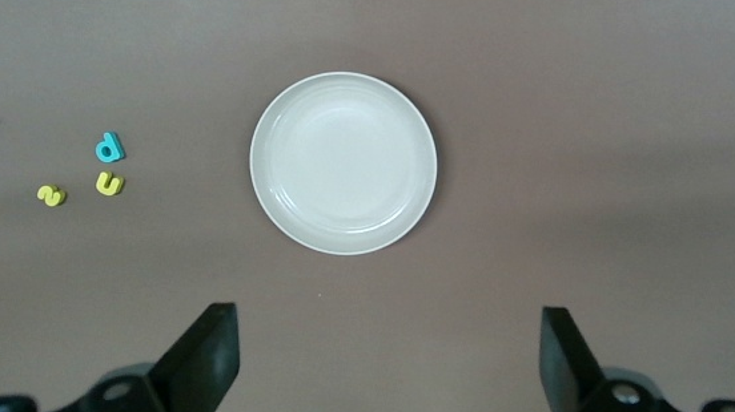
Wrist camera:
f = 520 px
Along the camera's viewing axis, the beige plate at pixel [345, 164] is 56 centimetres out.
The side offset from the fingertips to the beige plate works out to 8 centimetres left.
